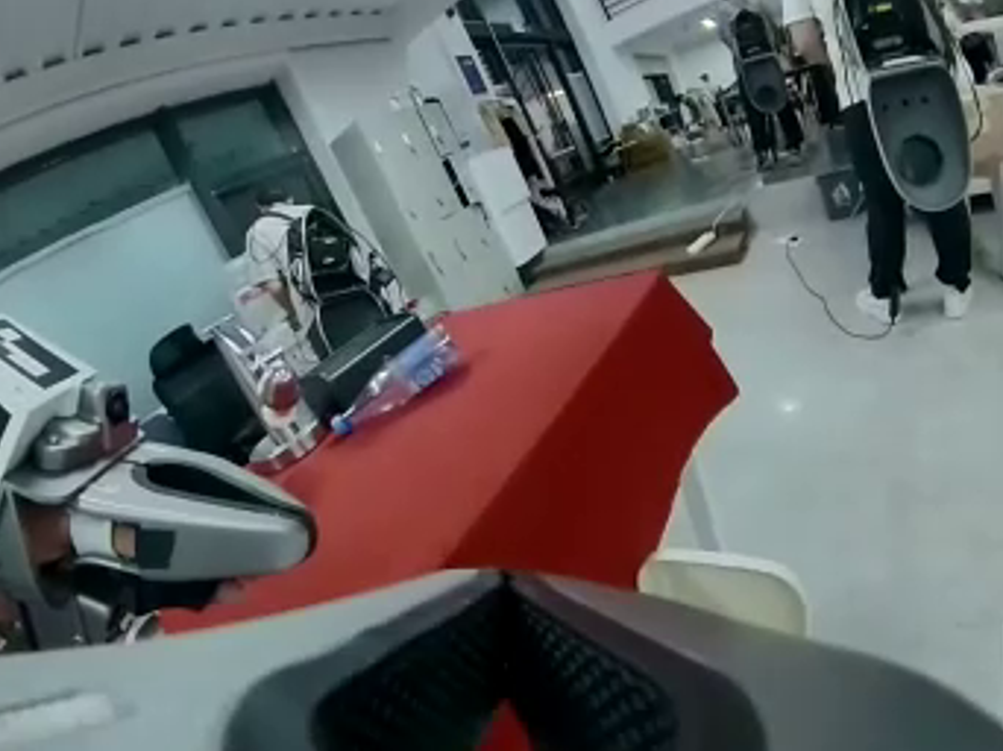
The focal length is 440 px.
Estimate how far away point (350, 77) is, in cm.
323.6
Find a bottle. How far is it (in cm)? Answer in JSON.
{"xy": [429, 356], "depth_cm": 65.3}
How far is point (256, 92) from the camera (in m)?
2.993
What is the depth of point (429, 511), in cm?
39.1
